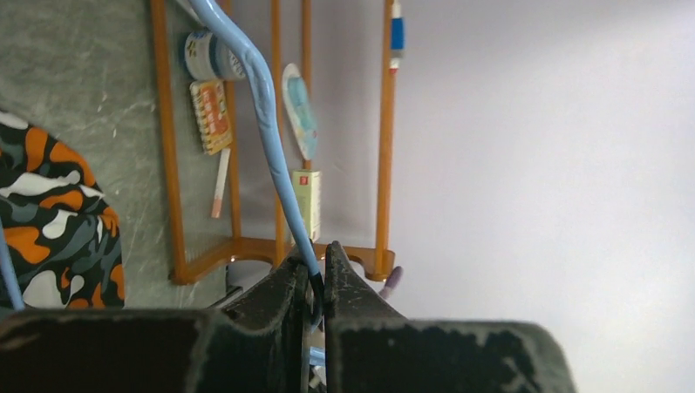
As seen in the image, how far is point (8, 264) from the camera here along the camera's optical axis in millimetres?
261

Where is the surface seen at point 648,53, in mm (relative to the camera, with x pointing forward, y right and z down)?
(598, 469, -223)

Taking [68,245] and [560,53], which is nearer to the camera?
[68,245]

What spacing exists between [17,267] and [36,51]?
0.194 meters

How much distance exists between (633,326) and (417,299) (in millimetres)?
383

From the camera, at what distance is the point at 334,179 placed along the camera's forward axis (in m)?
0.701

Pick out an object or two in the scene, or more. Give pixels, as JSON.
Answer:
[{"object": "blue hanger wire", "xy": [266, 122]}]

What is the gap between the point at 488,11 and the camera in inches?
24.75

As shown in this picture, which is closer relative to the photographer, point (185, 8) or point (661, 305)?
point (185, 8)

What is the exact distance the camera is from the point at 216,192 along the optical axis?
0.606m

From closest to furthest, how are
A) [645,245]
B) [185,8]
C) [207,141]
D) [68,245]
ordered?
[68,245], [185,8], [207,141], [645,245]

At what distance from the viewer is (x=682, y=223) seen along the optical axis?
2.083 feet

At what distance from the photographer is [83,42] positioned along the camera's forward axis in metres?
0.373

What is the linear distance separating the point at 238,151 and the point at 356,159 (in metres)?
0.221

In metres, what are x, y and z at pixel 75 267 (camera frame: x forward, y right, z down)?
(0.319, -0.239, 0.062)

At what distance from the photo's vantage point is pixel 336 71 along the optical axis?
67.0cm

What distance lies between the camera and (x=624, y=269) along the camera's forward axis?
0.661m

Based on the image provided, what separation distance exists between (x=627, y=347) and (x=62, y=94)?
3.047 ft
